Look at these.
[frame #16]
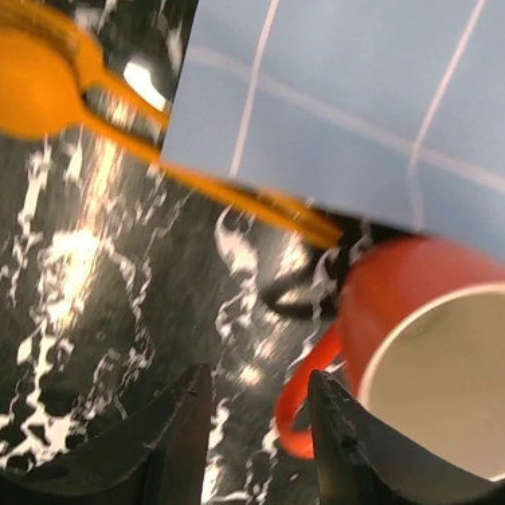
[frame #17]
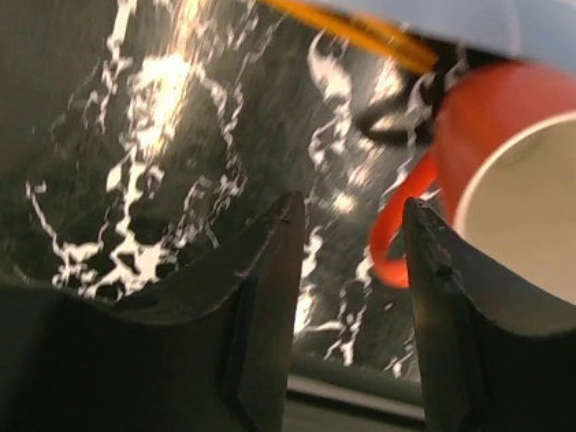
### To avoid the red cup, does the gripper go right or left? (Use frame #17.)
left

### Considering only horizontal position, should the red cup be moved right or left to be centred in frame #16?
left

